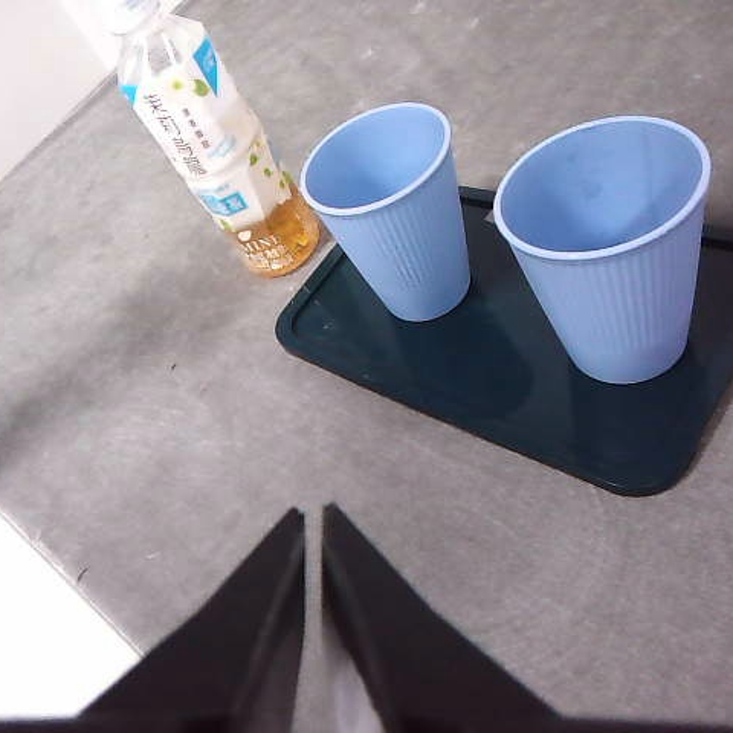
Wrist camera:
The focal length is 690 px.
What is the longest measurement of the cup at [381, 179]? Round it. around 12 cm
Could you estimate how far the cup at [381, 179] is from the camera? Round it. around 41 cm
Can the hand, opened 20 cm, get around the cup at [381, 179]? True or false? true
